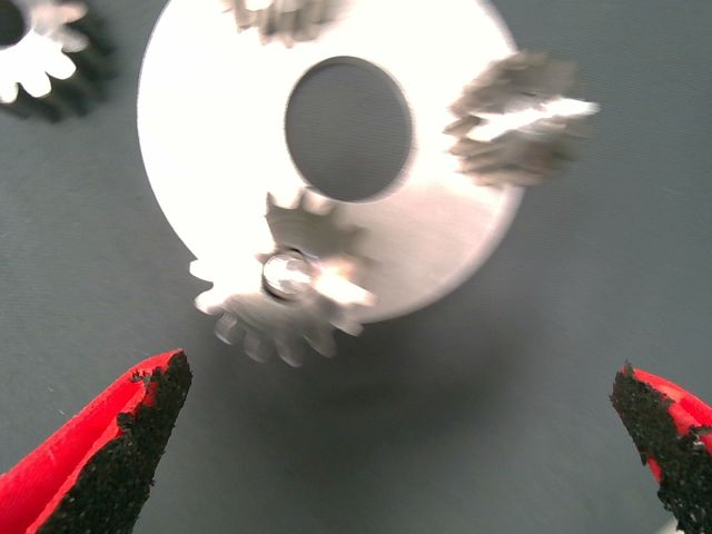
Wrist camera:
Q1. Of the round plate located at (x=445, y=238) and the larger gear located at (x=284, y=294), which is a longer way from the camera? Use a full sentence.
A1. Out of the round plate located at (x=445, y=238) and the larger gear located at (x=284, y=294), the one further from the camera is the round plate.

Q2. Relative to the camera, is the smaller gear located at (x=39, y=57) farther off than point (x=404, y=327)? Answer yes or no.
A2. no

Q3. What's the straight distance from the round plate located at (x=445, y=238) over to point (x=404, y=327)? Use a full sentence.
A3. distance from the round plate located at (x=445, y=238) to point (x=404, y=327) is roughly 0.039 m

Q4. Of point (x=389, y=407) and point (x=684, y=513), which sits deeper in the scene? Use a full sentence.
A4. Given point (x=389, y=407) and point (x=684, y=513), the farther one from the lens is point (x=389, y=407).

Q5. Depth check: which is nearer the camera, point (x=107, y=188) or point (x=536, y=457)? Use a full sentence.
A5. Depth-wise, of point (x=107, y=188) and point (x=536, y=457), the nearer is point (x=107, y=188).

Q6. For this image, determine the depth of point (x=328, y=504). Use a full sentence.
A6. Relative to the camera, point (x=328, y=504) sits at a depth of 0.183 m.

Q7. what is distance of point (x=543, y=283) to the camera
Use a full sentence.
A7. Relative to the camera, point (x=543, y=283) sits at a depth of 0.191 m.

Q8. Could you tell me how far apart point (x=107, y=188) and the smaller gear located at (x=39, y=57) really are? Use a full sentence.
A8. A straight line from point (x=107, y=188) to the smaller gear located at (x=39, y=57) would be 0.040 m long.

